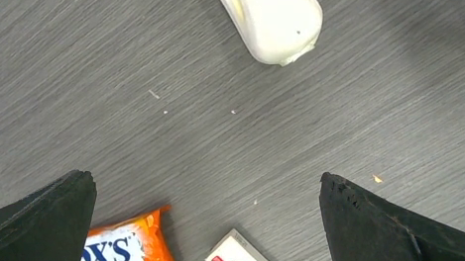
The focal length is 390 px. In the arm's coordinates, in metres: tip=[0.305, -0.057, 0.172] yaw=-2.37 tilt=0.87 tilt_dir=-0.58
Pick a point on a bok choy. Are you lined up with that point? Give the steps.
Bok choy: at (277, 17)
Spot straight below the gripper: (259, 150)
Offset right in the picture ≈ 0.018 m
Offset up in the picture ≈ 0.086 m
Picture right, in the arm's axes = (cos(yaw), sin(yaw)) = (cos(-2.37), sin(-2.37)) = (-0.717, -0.697)
Picture up, in the arm's axes = (-sin(yaw), cos(yaw)) = (0.697, -0.717)
Move = offset right × picture right + offset up × picture up = 0.018 × (-0.717, -0.697) + 0.086 × (0.697, -0.717) = (0.047, -0.074) m
New position = tip + move = (0.305, -0.057) + (0.047, -0.074) = (0.352, -0.131) m
Length of the move = √(0.047² + (-0.074)²) = 0.088 m
Lined up (within 0.02 m)? 0.088 ≥ 0.02, so no
